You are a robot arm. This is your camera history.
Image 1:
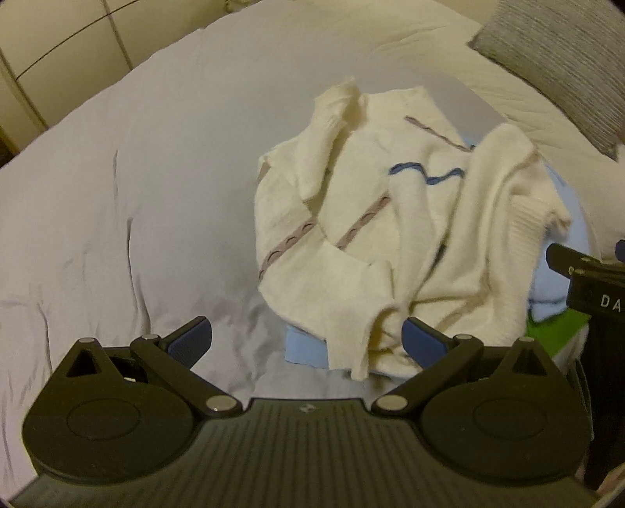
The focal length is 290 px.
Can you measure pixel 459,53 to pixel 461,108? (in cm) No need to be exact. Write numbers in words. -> Thirty centimetres
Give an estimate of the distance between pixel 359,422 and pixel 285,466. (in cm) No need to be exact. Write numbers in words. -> Two centimetres
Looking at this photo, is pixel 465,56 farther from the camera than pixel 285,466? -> Yep
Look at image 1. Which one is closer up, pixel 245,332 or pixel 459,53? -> Pixel 245,332
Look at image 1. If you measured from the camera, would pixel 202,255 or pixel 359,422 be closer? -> Pixel 359,422
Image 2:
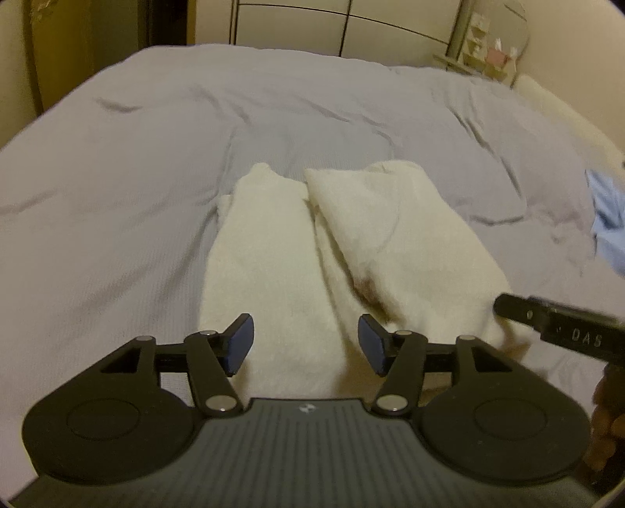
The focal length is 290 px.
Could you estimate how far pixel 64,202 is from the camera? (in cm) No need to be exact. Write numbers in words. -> Twenty-nine centimetres
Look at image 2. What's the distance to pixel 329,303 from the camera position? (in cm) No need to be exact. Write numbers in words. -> Twenty-one centimetres
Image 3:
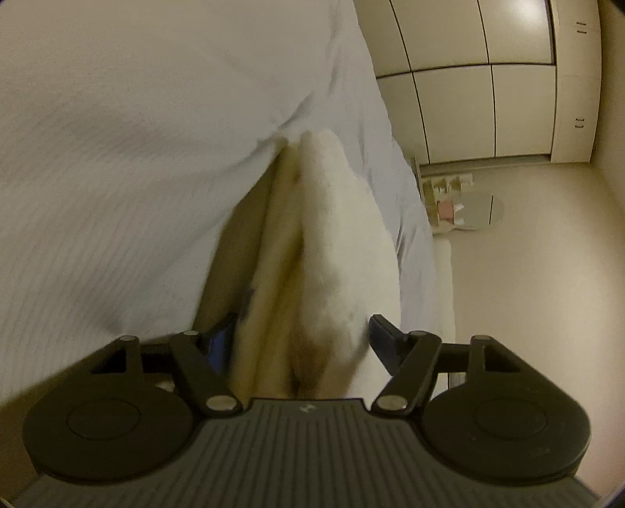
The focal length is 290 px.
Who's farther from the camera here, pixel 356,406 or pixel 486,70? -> Pixel 486,70
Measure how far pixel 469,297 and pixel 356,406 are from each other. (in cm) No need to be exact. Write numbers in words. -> One hundred ninety-five centimetres
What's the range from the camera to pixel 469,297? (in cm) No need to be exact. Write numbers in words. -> One hundred sixty-nine centimetres
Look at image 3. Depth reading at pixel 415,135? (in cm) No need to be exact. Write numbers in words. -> Two hundred fifteen centimetres
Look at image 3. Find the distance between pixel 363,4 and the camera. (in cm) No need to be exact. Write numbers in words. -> One hundred forty-three centimetres
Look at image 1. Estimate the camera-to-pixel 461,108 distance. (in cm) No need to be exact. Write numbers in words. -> Forty-eight centimetres
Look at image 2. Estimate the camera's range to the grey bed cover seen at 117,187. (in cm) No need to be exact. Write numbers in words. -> Thirty-three centimetres
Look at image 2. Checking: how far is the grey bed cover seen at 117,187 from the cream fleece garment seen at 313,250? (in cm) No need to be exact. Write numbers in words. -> Twenty-nine centimetres
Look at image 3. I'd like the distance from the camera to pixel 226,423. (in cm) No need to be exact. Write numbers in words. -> Five centimetres
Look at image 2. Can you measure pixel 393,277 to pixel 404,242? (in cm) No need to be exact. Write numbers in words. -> Five centimetres
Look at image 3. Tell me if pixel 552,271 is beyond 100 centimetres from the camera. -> Yep
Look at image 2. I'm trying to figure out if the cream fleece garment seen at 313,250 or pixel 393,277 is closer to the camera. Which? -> Pixel 393,277
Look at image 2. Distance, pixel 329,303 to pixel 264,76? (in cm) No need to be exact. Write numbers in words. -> Sixty-six centimetres
